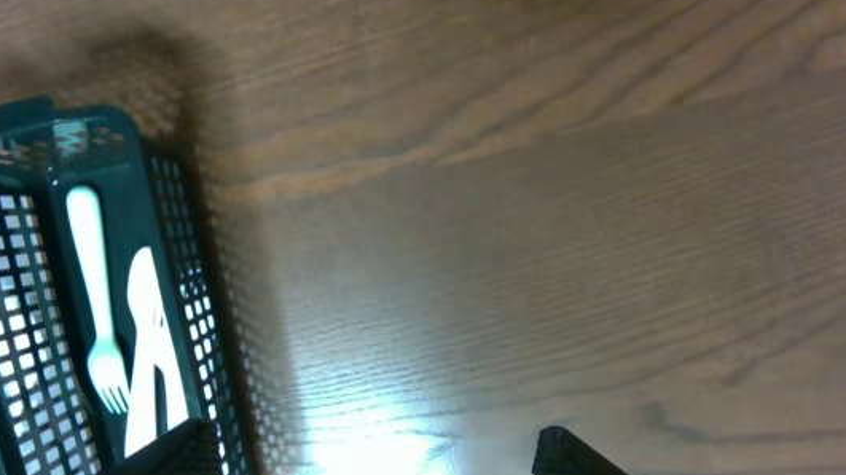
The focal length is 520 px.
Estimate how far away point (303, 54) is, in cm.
32.8
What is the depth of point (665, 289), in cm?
32.4
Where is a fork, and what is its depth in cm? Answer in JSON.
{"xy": [107, 370], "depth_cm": 35.0}
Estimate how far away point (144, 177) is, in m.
0.27
